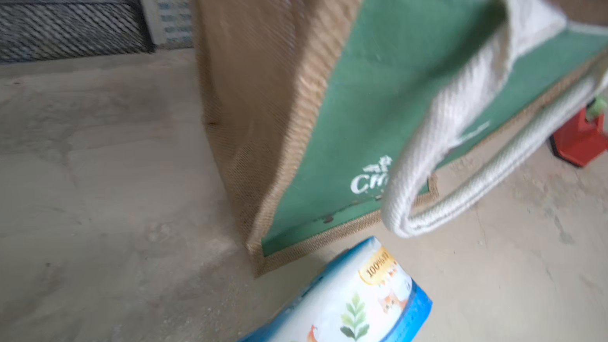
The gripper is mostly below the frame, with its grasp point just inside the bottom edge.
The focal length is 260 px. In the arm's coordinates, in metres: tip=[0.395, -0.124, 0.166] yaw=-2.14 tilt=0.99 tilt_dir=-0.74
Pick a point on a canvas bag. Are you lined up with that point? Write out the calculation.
Canvas bag: pixel (338, 103)
Spot straight below the gripper: (306, 339)
Gap right in the picture ~ -0.008 m (as if seen from straight overhead; perspective puts the point's pixel right of the landing spot)
Gap up in the picture ~ 0.071 m
Picture right, in the arm's axes = (cos(yaw), sin(yaw)) = (cos(-2.14), sin(-2.14)) = (-0.539, -0.842)
Picture up, in the arm's axes = (-sin(yaw), cos(yaw)) = (0.842, -0.539)
Move = gap right * picture right + gap up * picture up = -0.008 * (-0.539, -0.842) + 0.071 * (0.842, -0.539) = (0.064, -0.032) m
New position = tip + move = (0.395, -0.124) + (0.064, -0.032) = (0.459, -0.156) m
Length of the move = sqrt(0.064**2 + (-0.032)**2) = 0.072 m
Lined up (within 0.02 m)? 0.072 >= 0.02, so no
